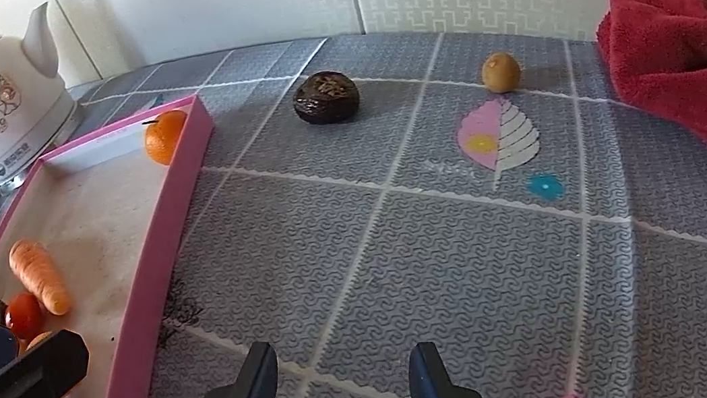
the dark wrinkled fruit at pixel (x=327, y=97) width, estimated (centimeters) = 4
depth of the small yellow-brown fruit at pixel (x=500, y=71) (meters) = 0.23
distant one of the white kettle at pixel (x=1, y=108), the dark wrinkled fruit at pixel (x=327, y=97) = white kettle
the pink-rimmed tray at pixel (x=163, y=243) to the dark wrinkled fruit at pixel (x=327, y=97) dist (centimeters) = 13
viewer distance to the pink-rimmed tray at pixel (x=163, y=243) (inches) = 8
